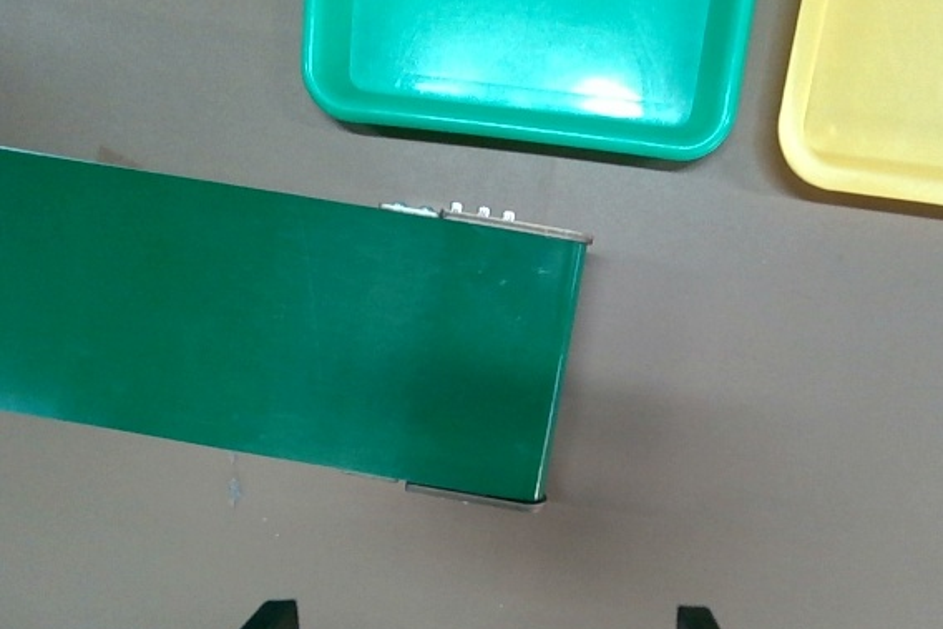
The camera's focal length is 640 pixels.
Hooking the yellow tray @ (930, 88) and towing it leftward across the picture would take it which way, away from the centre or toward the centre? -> Toward the centre.
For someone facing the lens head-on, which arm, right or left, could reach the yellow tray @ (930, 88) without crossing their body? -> Left.
